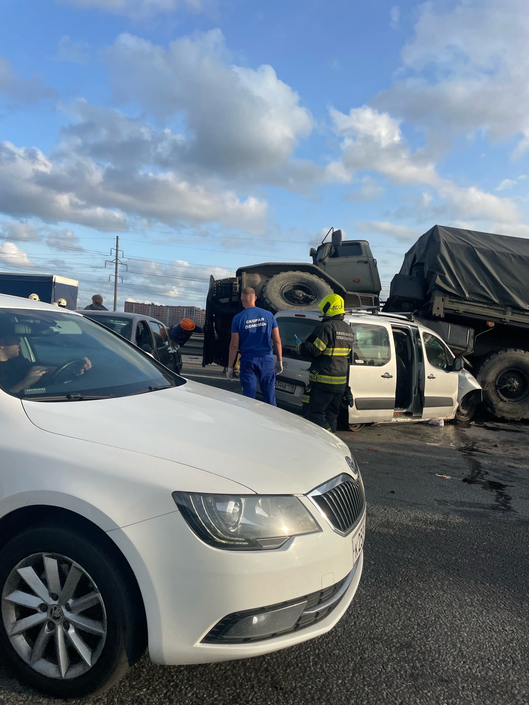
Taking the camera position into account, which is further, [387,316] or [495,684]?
[387,316]

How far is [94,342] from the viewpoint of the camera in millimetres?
3164

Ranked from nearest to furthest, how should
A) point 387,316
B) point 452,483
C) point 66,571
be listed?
1. point 66,571
2. point 452,483
3. point 387,316

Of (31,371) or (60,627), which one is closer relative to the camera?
(60,627)

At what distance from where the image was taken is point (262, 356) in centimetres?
607

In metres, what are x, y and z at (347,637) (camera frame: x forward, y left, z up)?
(2.45, -0.40, -1.36)

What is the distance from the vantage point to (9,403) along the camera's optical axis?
2.18 m

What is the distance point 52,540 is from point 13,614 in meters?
0.38

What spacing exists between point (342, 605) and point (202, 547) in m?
0.77

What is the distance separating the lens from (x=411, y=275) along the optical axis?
1021cm

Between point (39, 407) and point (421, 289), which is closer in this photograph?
point (39, 407)

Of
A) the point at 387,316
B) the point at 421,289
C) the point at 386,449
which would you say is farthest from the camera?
the point at 421,289

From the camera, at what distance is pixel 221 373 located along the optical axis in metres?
14.5

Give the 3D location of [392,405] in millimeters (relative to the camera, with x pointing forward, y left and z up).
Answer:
(7305, -1813, -755)

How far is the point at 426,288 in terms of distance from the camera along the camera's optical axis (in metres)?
9.70

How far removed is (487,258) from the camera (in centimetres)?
931

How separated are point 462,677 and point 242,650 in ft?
3.46

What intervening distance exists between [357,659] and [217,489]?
112 centimetres

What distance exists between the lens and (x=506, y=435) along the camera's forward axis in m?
8.23

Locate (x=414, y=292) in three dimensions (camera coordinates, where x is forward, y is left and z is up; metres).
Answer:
(9.77, -2.85, 1.15)

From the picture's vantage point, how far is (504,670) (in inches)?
89.7

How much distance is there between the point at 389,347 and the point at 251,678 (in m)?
5.79

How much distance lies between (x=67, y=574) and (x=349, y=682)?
1231mm
